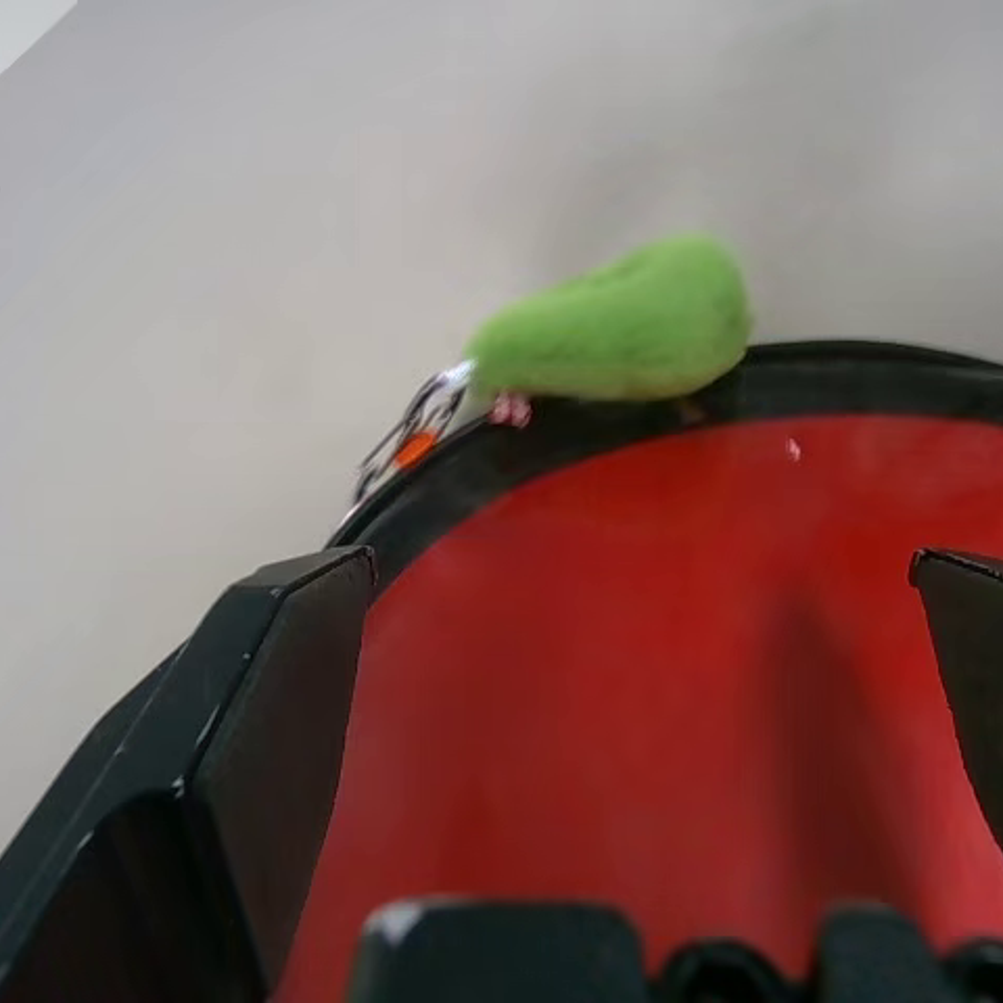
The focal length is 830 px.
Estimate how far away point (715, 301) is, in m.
0.163
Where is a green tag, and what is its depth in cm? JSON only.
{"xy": [613, 324], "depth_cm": 15.5}
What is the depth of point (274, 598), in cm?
7.5
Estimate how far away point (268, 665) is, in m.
0.069
